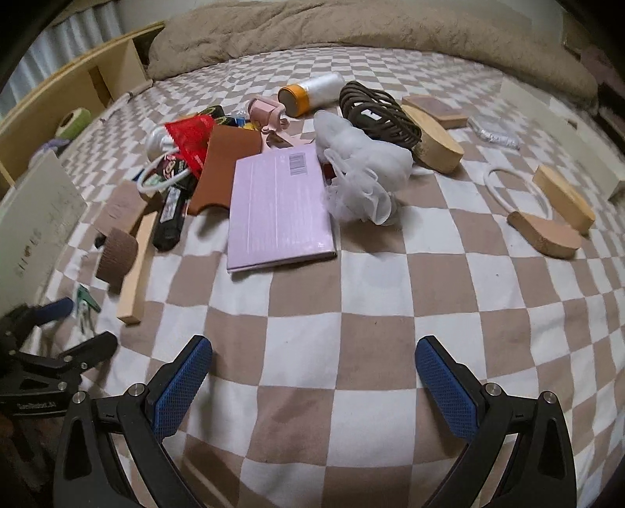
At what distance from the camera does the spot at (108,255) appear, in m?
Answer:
0.125 m.
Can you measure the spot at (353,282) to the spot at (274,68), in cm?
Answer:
53.4 cm.
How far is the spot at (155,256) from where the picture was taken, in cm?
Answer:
15.9 cm.
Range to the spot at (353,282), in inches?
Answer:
5.0 in.
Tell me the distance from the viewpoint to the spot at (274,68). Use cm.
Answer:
39.3 cm.
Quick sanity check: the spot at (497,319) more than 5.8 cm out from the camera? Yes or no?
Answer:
Yes.
